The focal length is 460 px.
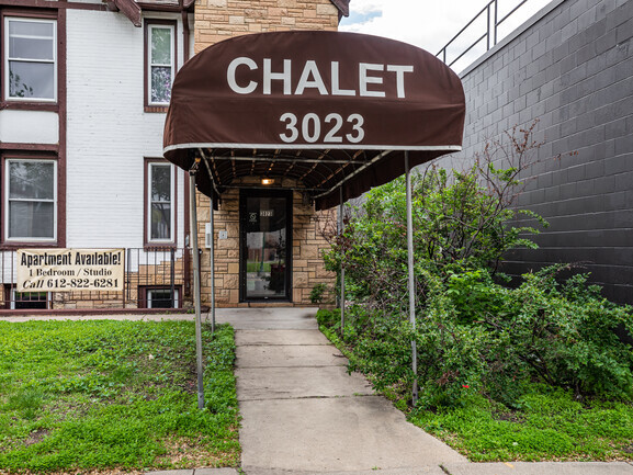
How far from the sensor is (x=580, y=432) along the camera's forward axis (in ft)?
12.4

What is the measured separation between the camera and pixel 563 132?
20.8 ft

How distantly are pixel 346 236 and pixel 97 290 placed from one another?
564cm

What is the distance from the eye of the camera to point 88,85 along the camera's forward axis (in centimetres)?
960

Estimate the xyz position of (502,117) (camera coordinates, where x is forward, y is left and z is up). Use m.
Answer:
(7.87, -3.20, 2.06)

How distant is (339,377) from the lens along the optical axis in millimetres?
5217

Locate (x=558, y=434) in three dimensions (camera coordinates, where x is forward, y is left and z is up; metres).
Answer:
(3.67, -1.94, -1.58)

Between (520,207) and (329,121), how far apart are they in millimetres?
4683

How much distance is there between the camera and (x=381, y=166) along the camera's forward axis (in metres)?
5.32

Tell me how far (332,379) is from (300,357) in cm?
93

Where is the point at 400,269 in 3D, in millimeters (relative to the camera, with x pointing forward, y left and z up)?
(5693, -1051, -395)

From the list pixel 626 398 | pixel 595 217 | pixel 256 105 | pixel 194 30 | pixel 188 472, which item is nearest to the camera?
pixel 188 472

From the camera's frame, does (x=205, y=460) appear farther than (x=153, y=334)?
No

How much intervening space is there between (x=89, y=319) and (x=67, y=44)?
5.85 meters

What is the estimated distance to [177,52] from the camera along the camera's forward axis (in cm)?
993

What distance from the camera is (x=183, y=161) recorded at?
14.2ft

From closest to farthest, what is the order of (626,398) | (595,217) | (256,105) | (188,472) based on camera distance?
(188,472) → (256,105) → (626,398) → (595,217)

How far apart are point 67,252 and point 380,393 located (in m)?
7.20

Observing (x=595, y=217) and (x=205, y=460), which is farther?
(x=595, y=217)

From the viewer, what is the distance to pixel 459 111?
12.9ft

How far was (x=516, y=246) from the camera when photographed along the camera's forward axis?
24.0ft

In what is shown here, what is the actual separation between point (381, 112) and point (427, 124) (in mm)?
415

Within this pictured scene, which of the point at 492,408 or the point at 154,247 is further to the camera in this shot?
the point at 154,247
